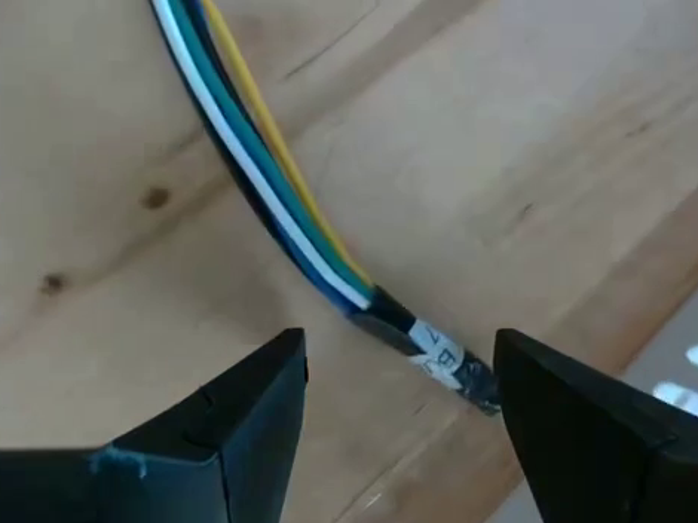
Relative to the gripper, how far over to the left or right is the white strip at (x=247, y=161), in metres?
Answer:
left by 0.033 metres
